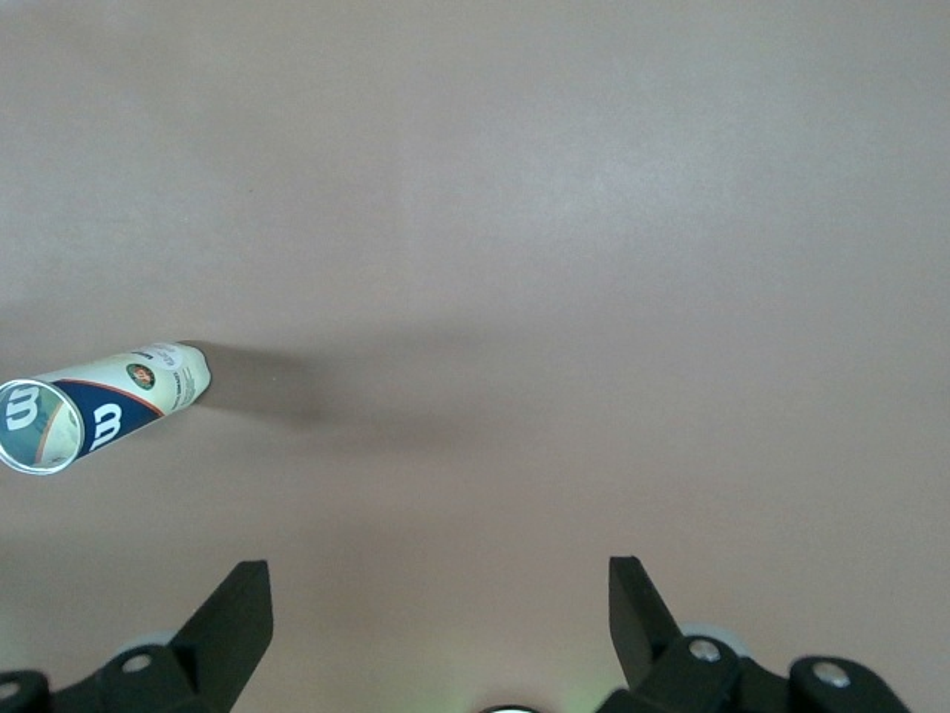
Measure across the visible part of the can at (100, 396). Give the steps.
Real size ≈ 7.1 cm
Edge pixels: (91, 362), (112, 442)
Apparent size = √((112 − 91)² + (442 − 362)²) = 83 px
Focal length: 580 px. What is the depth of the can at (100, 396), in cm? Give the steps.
Depth = focal length × real size ÷ apparent size = 580 × 7.1 ÷ 83 = 49.6 cm
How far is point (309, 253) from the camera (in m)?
0.606
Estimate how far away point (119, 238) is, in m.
0.614
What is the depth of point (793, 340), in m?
0.595
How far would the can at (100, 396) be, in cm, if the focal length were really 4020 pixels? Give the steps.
Depth = focal length × real size ÷ apparent size = 4020 × 7.1 ÷ 83 = 343.9 cm
